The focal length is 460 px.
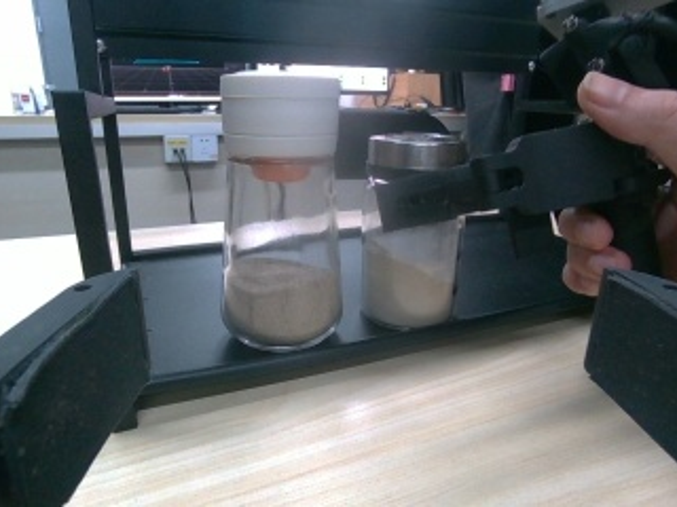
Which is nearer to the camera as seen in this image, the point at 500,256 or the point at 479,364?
the point at 479,364

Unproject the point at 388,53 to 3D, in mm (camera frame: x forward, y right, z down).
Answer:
(455, 48, -197)

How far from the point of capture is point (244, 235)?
0.896 ft

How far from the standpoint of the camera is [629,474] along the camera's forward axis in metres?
0.214

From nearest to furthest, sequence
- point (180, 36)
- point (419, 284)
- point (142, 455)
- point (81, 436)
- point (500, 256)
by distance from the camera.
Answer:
1. point (81, 436)
2. point (142, 455)
3. point (419, 284)
4. point (180, 36)
5. point (500, 256)

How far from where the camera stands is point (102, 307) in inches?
3.02

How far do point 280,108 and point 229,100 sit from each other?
3.0cm

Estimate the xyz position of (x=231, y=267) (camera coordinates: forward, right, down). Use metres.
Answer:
(0.287, -0.067, 0.009)

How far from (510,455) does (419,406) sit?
5.4cm

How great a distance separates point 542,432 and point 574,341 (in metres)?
0.126

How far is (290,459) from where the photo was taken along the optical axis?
21.9 centimetres

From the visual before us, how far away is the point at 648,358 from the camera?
3.10 inches

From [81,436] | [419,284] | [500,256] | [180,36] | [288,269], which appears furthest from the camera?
[500,256]

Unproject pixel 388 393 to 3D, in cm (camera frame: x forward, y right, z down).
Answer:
(27.5, 2.9, 8.4)

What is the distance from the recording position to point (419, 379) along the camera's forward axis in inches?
11.48

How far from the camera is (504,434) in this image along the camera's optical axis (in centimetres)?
24.2

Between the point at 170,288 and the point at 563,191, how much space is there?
0.312m

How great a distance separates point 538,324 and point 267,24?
0.341m

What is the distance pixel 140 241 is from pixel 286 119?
15.46 inches

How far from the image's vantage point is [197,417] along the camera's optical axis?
24.9cm

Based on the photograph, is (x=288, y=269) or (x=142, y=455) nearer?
(x=142, y=455)

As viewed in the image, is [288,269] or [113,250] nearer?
[288,269]

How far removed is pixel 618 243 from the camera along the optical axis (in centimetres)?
24.2
